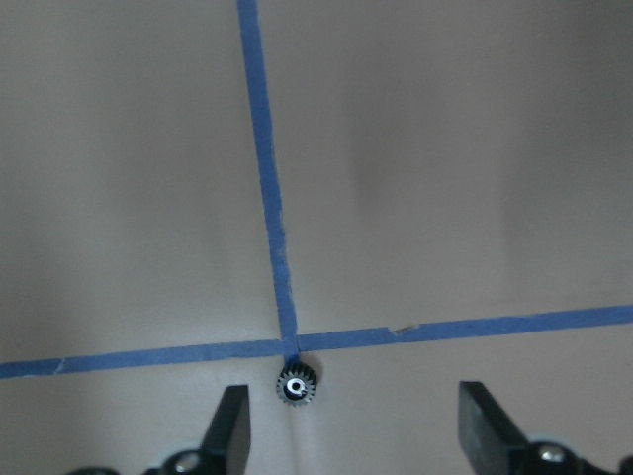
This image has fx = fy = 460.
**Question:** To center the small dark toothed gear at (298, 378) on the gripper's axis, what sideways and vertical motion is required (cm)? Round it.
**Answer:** Left by 2 cm; down by 3 cm.

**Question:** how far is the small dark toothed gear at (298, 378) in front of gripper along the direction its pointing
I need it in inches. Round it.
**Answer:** Approx. 4 in.

